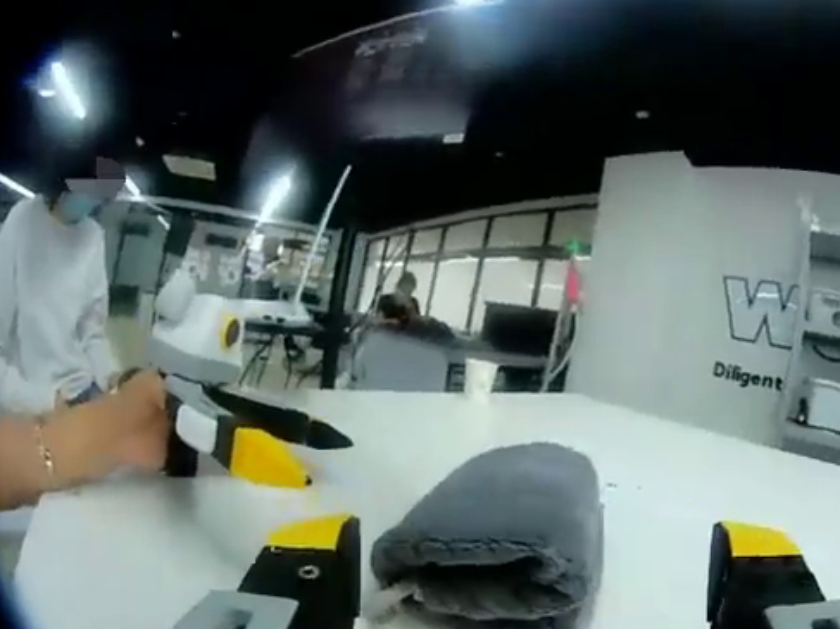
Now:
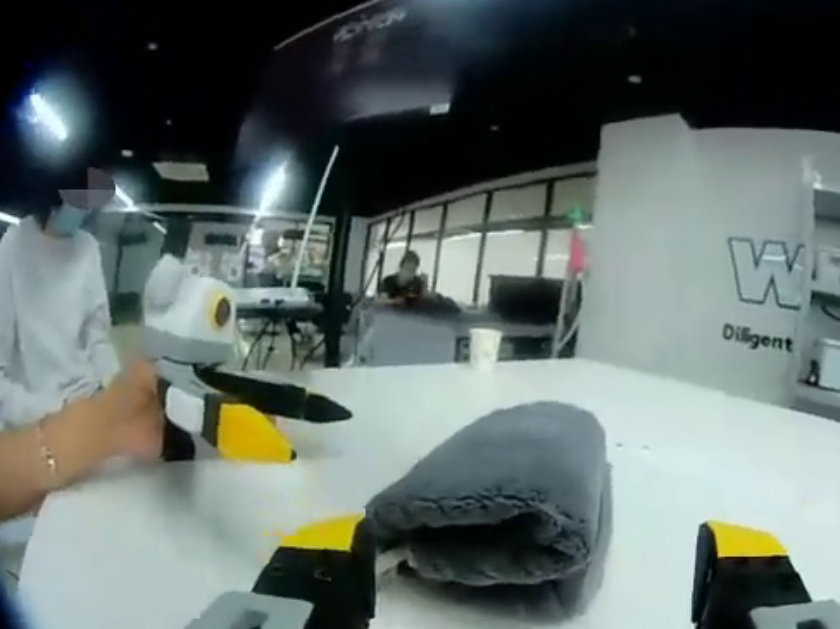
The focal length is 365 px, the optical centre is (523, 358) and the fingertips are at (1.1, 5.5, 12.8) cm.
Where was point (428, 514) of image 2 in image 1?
[437, 554]
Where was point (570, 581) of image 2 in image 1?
[565, 617]
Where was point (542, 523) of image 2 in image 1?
[543, 565]
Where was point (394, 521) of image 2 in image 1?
[402, 556]
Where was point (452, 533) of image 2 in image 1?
[459, 571]
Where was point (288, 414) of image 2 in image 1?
[292, 439]
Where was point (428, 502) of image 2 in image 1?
[438, 543]
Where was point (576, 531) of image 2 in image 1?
[577, 574]
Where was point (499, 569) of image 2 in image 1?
[500, 605]
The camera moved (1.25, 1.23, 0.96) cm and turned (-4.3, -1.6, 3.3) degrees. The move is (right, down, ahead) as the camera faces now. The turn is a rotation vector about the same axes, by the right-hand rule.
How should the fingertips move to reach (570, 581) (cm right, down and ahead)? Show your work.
Match in image 1: (565, 617)
Lens distortion: too large to triangulate
Depth: about 16.6 cm
Right of the camera: about 2.5 cm
Down from the camera: about 11.8 cm
Offset = (right, down, depth) - fingertips = (2.5, 11.8, 16.6) - (1.1, 5.5, 12.8) = (1.4, 6.3, 3.8) cm
Between the fingers? no
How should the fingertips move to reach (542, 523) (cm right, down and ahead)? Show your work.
Match in image 1: (543, 565)
Lens distortion: too large to triangulate
Depth: about 13.5 cm
Right of the camera: about 0.8 cm
Down from the camera: about 6.5 cm
Offset = (right, down, depth) - fingertips = (0.8, 6.5, 13.5) - (1.1, 5.5, 12.8) = (-0.3, 1.0, 0.7) cm
Between the fingers? maybe
